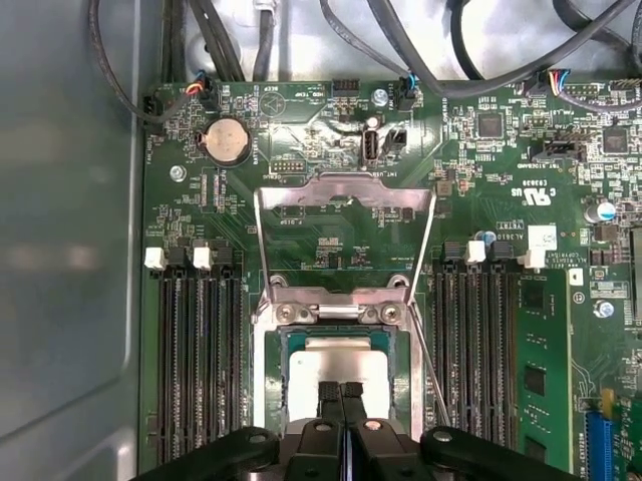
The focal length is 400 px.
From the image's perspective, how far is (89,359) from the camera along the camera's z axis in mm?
147

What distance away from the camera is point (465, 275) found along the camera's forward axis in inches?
6.96

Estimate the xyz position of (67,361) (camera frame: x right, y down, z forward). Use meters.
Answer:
(-0.086, 0.040, 0.134)

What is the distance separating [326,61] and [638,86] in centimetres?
14.9

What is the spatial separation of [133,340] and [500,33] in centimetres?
23.3

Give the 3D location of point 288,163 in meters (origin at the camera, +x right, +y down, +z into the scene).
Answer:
(-0.014, -0.038, 0.186)

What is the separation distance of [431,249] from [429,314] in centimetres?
2.9

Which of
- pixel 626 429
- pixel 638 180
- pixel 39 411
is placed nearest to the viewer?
pixel 39 411

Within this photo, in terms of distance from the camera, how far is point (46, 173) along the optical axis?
0.124 meters

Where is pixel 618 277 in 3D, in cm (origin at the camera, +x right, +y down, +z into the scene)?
(13.7, 1.5, 18.0)

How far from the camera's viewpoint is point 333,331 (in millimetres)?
175

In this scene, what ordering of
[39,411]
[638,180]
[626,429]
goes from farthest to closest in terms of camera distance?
1. [638,180]
2. [626,429]
3. [39,411]

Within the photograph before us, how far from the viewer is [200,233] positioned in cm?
18.4

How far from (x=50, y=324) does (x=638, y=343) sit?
0.237 metres

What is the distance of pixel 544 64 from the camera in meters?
0.175

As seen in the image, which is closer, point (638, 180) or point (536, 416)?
point (536, 416)

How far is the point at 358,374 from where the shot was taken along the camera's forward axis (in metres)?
0.168

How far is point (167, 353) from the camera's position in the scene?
7.03 inches

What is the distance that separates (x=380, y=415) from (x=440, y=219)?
0.090 metres

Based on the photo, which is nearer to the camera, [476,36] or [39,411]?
[39,411]

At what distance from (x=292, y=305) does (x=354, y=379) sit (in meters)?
0.041

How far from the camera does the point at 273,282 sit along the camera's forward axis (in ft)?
0.586

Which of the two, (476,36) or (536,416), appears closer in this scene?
(536,416)
